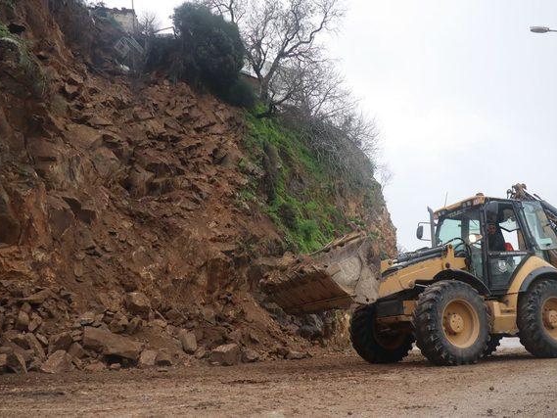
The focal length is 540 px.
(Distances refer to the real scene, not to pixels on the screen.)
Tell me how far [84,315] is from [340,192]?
1306 centimetres

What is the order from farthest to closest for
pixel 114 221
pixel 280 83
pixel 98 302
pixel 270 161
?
pixel 280 83, pixel 270 161, pixel 114 221, pixel 98 302

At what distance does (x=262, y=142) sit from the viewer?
17259 millimetres

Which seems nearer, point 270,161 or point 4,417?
point 4,417

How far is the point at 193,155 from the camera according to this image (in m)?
14.8

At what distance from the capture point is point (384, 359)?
33.6 ft

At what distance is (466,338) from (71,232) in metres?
7.60

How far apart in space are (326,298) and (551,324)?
170 inches

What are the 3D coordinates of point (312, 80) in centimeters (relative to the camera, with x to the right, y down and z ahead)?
(132, -494, 2070)

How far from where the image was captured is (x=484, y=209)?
396 inches

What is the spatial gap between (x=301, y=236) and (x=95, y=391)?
10133 mm

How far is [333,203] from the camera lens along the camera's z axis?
19.7m

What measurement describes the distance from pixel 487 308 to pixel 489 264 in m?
0.91

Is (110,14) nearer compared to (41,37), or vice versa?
(41,37)

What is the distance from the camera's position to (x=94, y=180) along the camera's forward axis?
475 inches

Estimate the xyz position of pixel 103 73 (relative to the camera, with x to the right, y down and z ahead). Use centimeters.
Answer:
(-506, -390, 1541)

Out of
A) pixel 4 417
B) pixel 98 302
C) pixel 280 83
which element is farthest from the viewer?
pixel 280 83

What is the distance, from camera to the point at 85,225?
36.4ft

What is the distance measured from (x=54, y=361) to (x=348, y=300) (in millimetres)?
4527

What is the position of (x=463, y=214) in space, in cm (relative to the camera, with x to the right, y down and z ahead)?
(357, 11, 1044)

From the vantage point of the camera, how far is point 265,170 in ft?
53.4

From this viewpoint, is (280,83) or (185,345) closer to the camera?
(185,345)

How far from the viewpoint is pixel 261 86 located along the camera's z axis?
2029 cm
